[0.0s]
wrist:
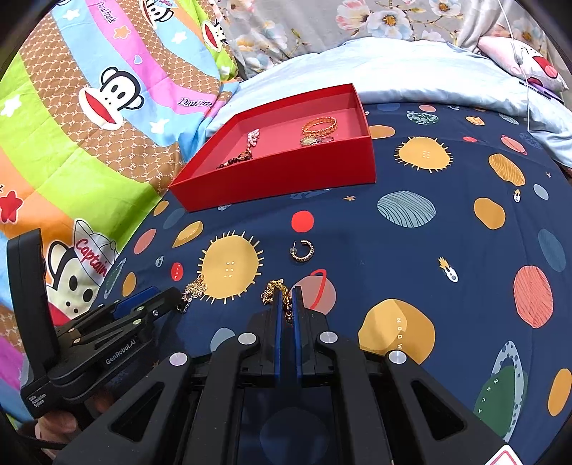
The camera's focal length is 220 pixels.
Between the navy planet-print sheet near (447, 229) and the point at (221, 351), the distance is 167 mm.
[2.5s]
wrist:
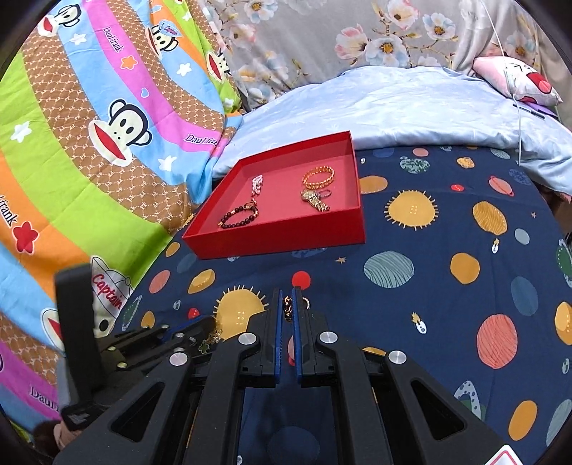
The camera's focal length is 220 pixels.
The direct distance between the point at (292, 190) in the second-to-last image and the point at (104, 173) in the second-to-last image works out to 392 mm.
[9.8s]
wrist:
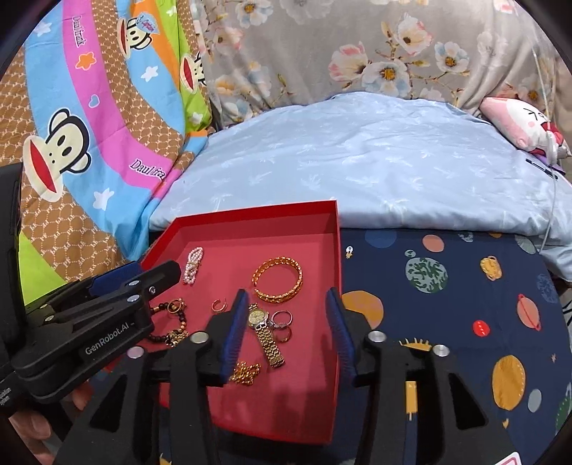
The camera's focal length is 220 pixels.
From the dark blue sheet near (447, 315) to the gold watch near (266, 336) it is 173 mm.
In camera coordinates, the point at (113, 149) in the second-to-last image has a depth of 401 mm.
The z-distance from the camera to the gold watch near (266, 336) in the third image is 187 mm.
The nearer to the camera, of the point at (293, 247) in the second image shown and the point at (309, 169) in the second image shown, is the point at (293, 247) in the second image shown.
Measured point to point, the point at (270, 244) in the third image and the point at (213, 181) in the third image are 215 mm apart.
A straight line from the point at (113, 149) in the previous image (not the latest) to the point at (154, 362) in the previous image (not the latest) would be 554 mm long.
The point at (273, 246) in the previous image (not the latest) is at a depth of 262 mm.
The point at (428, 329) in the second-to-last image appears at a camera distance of 144 mm.
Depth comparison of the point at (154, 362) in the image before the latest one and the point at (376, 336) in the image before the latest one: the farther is the point at (376, 336) in the image before the latest one.
